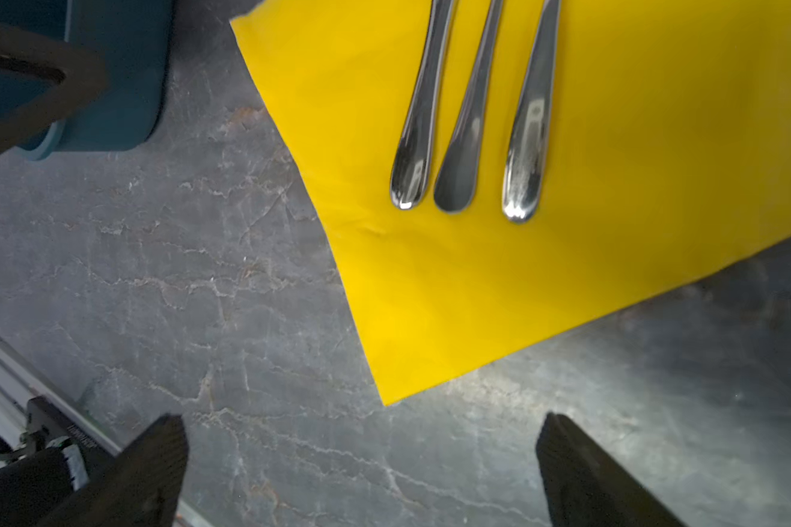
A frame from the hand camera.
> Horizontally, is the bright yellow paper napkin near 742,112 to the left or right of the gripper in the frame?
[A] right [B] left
[A] right
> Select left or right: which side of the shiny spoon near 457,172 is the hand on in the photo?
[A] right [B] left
[B] left
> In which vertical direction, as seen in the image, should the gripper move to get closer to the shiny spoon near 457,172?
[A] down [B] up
[B] up
